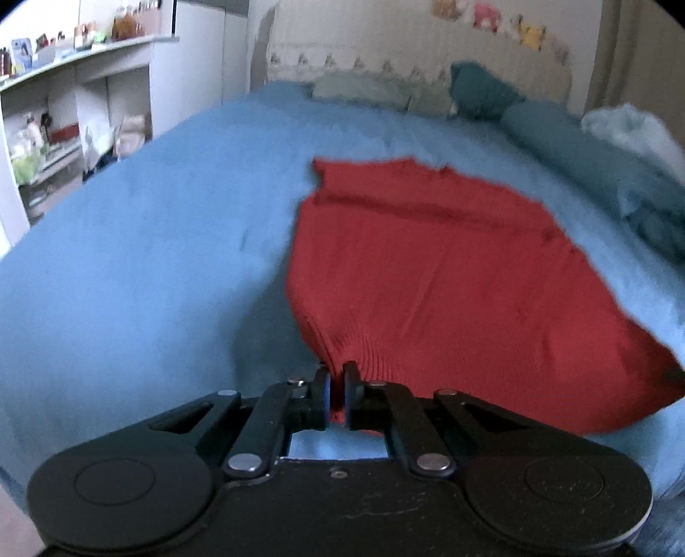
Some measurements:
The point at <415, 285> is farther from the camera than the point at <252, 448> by 9.4 inches.
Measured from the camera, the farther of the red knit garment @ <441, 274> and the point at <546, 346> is the red knit garment @ <441, 274>.
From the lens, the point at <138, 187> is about 16.0 inches away.
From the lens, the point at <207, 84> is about 42.8 inches away.
